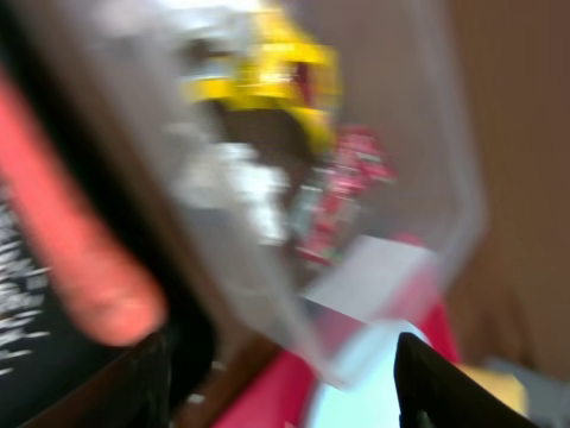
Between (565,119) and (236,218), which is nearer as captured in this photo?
(236,218)

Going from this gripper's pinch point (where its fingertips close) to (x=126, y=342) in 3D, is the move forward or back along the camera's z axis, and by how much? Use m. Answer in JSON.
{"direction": "forward", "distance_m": 0.104}

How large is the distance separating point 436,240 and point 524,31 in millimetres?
277

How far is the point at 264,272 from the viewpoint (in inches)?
11.19

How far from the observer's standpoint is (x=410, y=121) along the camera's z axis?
28.5 cm

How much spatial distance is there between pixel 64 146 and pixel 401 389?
0.195 m

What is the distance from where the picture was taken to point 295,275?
30.2 cm

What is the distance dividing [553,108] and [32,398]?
52.2cm

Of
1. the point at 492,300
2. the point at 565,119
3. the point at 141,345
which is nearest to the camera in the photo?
the point at 141,345

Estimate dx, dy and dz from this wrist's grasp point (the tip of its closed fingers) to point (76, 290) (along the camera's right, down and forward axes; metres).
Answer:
(-0.102, 0.004, 0.094)

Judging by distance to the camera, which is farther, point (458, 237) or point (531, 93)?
point (531, 93)

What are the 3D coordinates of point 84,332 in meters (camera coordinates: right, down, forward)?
(-0.108, 0.064, 0.207)

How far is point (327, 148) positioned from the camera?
0.309 metres

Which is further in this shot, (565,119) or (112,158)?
(565,119)

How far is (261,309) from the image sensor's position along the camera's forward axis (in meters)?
0.284

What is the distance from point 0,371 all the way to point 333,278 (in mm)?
204

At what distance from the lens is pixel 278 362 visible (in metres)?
0.294

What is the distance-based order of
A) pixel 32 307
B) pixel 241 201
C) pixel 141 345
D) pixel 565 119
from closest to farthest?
pixel 141 345 < pixel 32 307 < pixel 241 201 < pixel 565 119

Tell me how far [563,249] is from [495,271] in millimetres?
90

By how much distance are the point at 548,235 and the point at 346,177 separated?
13.78 inches

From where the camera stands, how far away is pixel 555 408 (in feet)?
1.521

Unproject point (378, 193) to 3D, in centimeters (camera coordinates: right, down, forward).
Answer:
(8.2, -1.8, 33.7)

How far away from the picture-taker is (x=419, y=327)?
0.424 m

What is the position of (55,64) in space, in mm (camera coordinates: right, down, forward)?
(-118, -76, 196)

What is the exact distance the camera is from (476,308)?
1.697 feet

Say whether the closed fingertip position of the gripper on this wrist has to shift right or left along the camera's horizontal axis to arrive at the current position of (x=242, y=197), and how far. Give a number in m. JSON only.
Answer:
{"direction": "left", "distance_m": 0.025}

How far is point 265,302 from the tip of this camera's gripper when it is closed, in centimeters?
19.3
